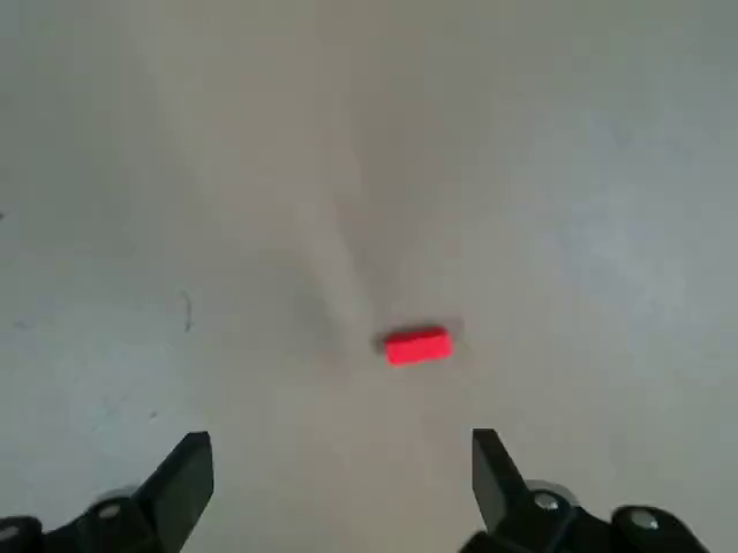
Q: Compute the norm of the vector from the surface at <677, 332> to the surface at <149, 57>. Tell me briefly.
A: Just about 29.2 cm.
Q: I'd like to know which is nearer the camera: the surface at <104, 507> or the surface at <50, 279>. Answer in a sentence.
A: That would be the surface at <104, 507>.
Q: How far from the camera would you say the surface at <555, 130> is? Answer in a sentence.
A: It's roughly 20.9 cm from the lens.
